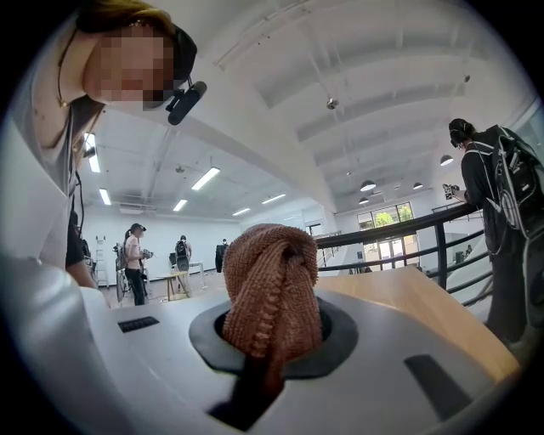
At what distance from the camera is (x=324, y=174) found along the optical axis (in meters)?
5.366

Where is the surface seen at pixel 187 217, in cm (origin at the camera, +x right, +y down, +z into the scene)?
(-480.5, -15.2, 629.5)

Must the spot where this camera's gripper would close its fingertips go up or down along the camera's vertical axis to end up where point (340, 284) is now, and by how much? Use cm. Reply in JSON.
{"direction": "down", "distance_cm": 34.3}

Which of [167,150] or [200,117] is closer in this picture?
[200,117]

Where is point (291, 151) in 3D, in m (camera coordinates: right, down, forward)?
(0.370, -1.542, 2.695)

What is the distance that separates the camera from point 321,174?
5181mm

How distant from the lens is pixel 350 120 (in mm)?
2618

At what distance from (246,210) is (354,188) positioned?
6308mm

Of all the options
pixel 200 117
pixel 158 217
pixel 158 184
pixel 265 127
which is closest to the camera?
pixel 200 117

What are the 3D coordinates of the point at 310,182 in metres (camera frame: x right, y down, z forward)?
(1.022, -1.072, 3.512)

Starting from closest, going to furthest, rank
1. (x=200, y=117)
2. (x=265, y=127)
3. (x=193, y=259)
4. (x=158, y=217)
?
(x=200, y=117) < (x=265, y=127) < (x=158, y=217) < (x=193, y=259)

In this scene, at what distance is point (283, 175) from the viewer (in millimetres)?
2265

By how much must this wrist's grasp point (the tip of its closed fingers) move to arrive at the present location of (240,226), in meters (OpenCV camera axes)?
(-2.284, 0.386, 8.233)

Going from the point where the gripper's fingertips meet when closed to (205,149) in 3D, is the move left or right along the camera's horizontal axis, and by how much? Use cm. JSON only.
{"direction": "left", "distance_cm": 191.1}

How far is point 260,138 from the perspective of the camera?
1.723 meters

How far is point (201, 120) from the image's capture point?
92.9 centimetres

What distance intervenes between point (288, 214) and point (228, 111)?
5.985m

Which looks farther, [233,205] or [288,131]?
[233,205]

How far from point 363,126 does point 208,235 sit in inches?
338.99

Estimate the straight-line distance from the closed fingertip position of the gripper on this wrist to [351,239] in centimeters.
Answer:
89.5

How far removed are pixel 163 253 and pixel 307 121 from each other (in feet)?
25.671

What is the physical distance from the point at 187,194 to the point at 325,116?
6.100 metres

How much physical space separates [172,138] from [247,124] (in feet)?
7.148

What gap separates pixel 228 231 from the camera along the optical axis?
7.834 metres

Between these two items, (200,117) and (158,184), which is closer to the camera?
(200,117)

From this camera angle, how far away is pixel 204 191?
530.0 centimetres

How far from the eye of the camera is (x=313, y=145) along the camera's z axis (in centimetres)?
370.5
